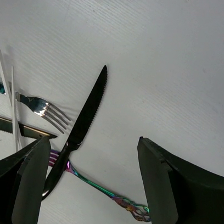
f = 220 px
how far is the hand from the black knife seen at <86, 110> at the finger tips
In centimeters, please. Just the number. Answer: 13.8
